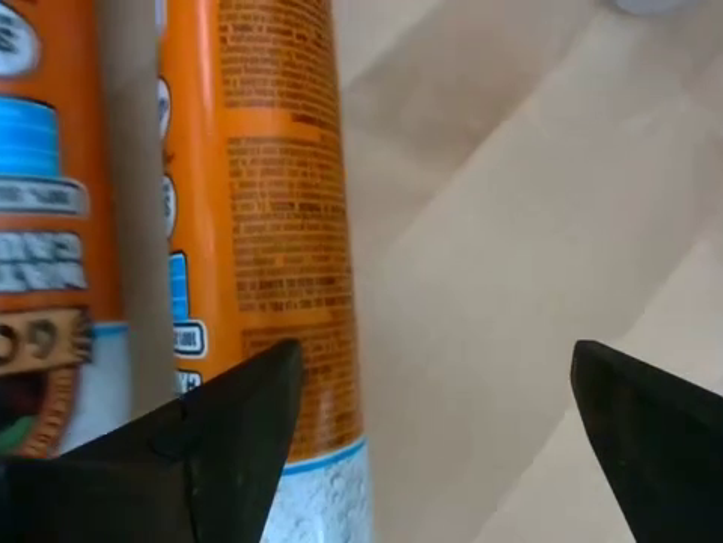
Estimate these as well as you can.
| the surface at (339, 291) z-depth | 12.4 cm |
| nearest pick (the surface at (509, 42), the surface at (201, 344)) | The surface at (201, 344) |
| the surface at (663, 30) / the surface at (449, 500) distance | 21.0 cm |
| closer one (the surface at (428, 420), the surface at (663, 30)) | The surface at (428, 420) |
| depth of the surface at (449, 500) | 17.3 cm |
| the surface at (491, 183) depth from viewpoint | 18.1 cm |
